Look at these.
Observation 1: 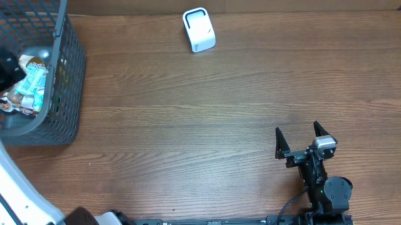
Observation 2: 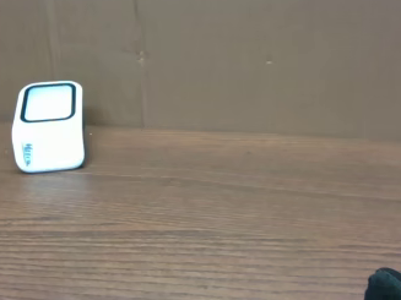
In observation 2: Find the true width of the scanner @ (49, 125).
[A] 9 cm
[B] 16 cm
A

